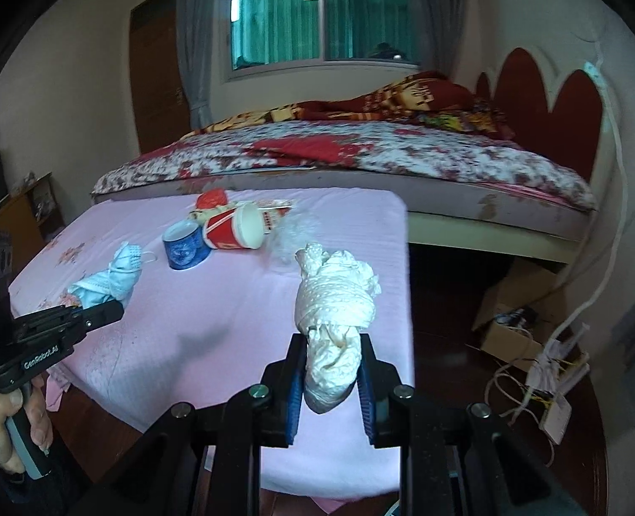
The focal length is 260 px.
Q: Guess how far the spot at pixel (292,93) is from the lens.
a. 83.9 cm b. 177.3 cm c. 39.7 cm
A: b
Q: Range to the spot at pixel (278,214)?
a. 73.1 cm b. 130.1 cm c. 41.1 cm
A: c
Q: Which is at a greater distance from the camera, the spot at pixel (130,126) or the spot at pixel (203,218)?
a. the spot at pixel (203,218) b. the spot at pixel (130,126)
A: b
